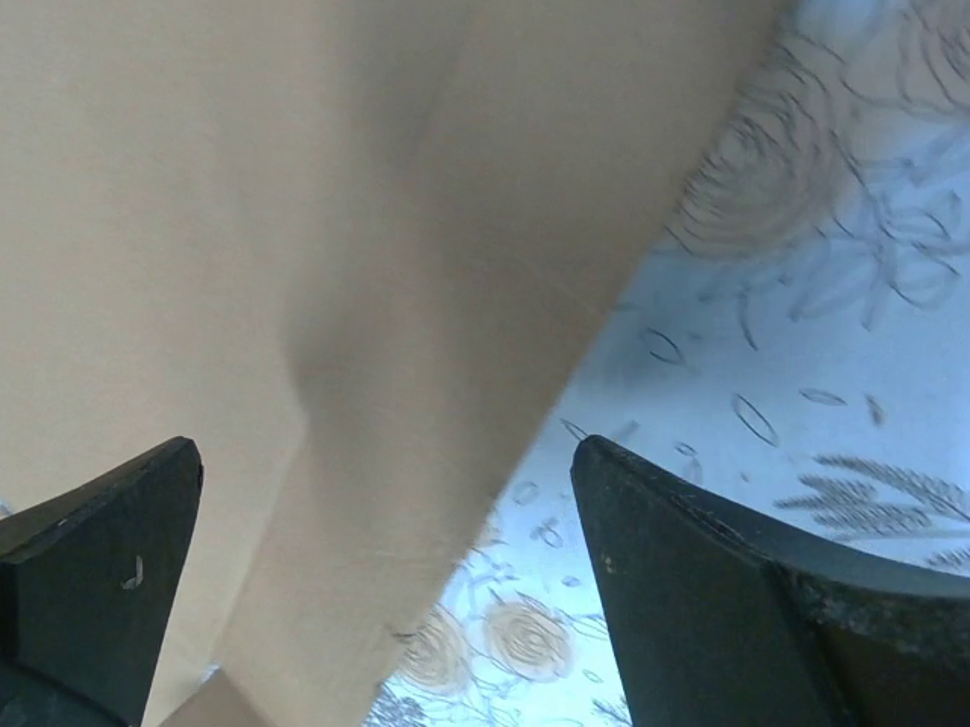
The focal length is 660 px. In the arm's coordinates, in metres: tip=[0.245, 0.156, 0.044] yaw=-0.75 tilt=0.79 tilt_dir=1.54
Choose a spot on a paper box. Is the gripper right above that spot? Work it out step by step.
Paper box: pixel (269, 223)
Where the gripper would land: (468, 400)
Error right in the picture: about -0.061 m
Error up in the picture: about 0.046 m
Picture right, in the arm's axes = (cos(yaw), sin(yaw)) = (cos(-0.75), sin(-0.75)) = (0.732, -0.682)
Picture up, in the arm's axes = (-sin(yaw), cos(yaw)) = (0.682, 0.732)
Move = error right * picture right + error up * picture up = -0.061 * (0.732, -0.682) + 0.046 * (0.682, 0.732) = (-0.013, 0.075) m
Target = tip + move = (0.245, 0.156) + (-0.013, 0.075) = (0.232, 0.231) m
Distance to move = sqrt((-0.013)^2 + 0.075^2) = 0.076 m
Lined up (within 0.02 m)? 0.076 >= 0.02, so no
